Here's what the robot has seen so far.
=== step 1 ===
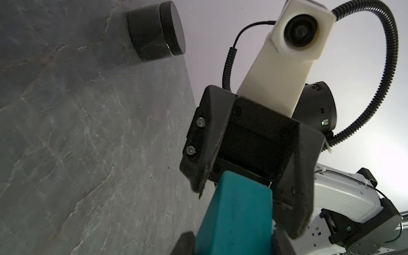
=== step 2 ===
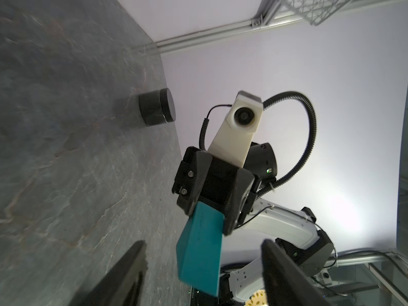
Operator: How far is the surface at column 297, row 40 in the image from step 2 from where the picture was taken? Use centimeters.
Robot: about 64.3 centimeters
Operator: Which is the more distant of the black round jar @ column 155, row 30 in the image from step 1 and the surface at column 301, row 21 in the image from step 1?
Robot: the black round jar @ column 155, row 30 in the image from step 1
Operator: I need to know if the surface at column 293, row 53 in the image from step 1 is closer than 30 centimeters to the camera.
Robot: yes
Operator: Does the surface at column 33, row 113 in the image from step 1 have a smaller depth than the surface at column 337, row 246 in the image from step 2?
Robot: yes
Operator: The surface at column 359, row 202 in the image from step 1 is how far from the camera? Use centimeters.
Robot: about 31.6 centimeters
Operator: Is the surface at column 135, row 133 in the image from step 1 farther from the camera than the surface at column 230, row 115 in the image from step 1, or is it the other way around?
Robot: the surface at column 135, row 133 in the image from step 1
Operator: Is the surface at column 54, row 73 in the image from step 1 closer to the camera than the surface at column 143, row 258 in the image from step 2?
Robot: no
